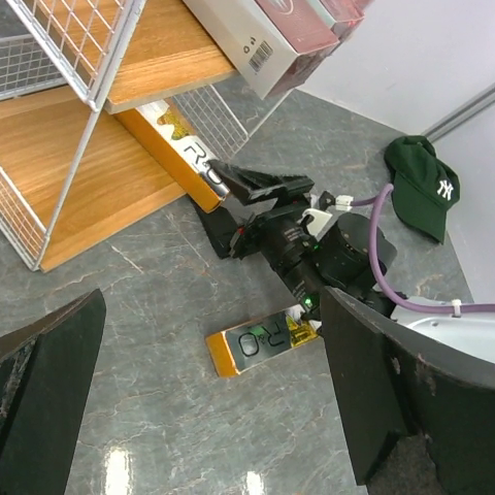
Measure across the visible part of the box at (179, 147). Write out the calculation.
Real span ≈ 5.9 cm
Opposite edges: (161, 165), (195, 133)
Span in the image = √((195 - 161)² + (165 - 133)²) = 47 px
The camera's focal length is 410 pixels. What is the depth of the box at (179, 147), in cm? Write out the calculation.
Depth = focal length · real span / span in the image = 410 · 5.9 / 47 = 51.5 cm
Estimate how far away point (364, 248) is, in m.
0.383
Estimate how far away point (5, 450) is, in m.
0.079
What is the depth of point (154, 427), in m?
0.396
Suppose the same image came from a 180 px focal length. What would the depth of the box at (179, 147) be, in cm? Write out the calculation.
Depth = focal length · real span / span in the image = 180 · 5.9 / 47 = 22.6 cm
